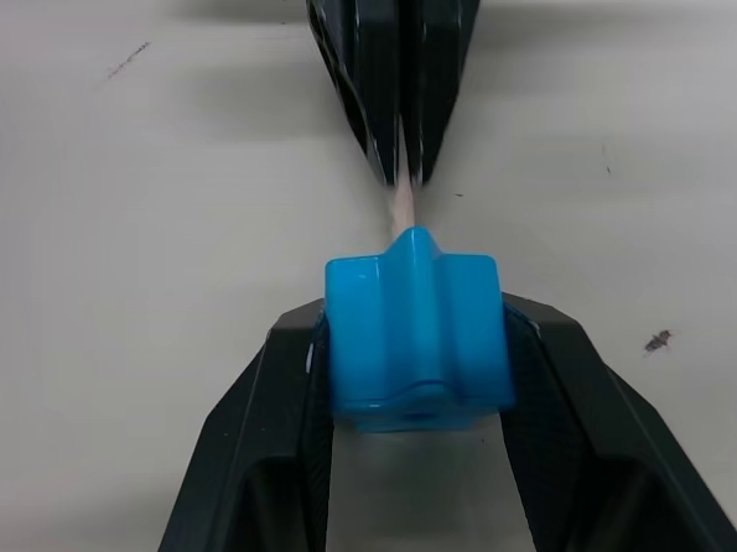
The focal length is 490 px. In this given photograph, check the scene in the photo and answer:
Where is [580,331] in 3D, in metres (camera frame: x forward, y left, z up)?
(0.074, -0.032, -0.008)

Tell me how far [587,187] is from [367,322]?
0.07 metres

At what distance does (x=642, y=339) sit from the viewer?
0.345ft

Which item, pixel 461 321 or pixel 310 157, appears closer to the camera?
pixel 461 321

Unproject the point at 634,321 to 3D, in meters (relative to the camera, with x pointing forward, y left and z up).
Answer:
(0.107, -0.059, -0.010)

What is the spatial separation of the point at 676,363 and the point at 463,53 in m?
0.08

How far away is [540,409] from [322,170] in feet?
0.25

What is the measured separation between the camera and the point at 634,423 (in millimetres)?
61

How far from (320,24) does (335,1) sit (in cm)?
1.2

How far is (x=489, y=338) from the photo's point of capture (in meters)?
0.08

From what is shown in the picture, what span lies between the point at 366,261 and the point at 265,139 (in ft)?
0.18

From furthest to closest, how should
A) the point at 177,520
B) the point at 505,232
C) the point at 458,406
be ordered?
the point at 505,232
the point at 458,406
the point at 177,520

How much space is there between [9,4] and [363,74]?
0.434ft

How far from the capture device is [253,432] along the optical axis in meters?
0.06

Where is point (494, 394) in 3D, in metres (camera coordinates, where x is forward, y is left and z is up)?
(0.076, -0.020, -0.018)

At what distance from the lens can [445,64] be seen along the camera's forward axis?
93 mm

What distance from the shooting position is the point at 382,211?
0.382 ft

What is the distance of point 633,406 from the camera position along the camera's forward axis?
0.06 metres

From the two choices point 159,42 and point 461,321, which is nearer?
point 461,321

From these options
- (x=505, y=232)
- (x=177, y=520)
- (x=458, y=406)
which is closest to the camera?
(x=177, y=520)

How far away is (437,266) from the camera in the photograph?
8.1 centimetres

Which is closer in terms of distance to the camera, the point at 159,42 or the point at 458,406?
the point at 458,406

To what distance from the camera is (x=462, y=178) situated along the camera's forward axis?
0.12 meters
